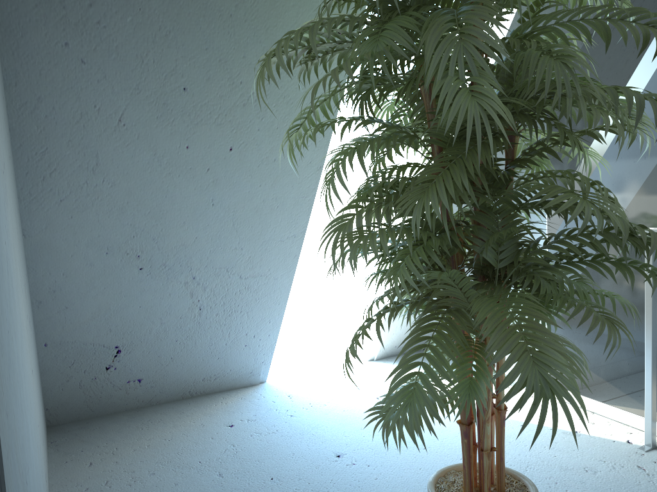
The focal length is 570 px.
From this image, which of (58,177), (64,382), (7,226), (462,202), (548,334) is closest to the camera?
(548,334)

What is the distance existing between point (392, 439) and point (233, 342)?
95 cm

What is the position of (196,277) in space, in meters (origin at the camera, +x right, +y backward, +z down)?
(-0.57, -2.47, 0.14)

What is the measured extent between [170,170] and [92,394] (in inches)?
51.0

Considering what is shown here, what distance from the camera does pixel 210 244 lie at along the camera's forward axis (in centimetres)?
238

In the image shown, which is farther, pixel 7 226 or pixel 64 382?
pixel 64 382

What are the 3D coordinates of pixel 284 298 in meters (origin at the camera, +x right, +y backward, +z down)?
(-0.22, -2.80, 0.26)

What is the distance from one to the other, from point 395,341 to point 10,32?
2.60m

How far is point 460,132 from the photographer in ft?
4.30

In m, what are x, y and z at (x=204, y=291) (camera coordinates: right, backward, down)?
(-0.55, -2.55, 0.20)

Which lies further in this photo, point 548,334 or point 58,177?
point 58,177

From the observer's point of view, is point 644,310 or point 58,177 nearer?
point 58,177

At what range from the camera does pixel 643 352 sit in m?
2.34

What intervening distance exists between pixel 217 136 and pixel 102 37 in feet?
1.67

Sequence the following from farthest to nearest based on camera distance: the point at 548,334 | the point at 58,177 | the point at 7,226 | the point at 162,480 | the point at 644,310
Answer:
the point at 644,310
the point at 162,480
the point at 58,177
the point at 7,226
the point at 548,334

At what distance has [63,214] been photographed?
2011 millimetres

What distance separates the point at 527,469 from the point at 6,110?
6.96 feet

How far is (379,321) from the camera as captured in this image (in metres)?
1.46

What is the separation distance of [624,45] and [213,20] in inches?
64.6

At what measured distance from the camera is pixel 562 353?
3.59 ft

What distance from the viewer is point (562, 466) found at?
6.94 ft

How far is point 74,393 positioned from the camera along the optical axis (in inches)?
104

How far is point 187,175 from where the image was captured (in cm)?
211
